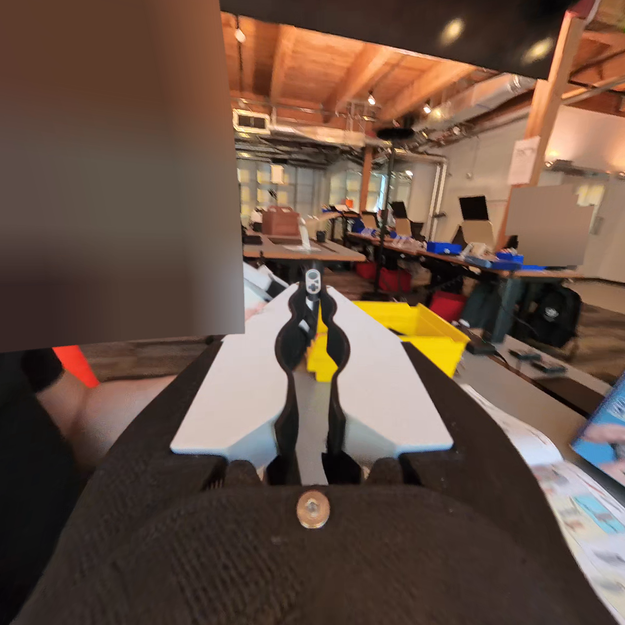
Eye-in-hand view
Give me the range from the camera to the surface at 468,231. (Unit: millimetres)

2605 millimetres.

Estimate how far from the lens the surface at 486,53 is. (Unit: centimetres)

259.5 centimetres.

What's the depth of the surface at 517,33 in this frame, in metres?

2.564 metres.

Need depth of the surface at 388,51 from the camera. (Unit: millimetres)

3690 millimetres.

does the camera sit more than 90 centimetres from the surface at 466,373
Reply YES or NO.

NO.

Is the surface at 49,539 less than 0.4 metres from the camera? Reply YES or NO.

YES.

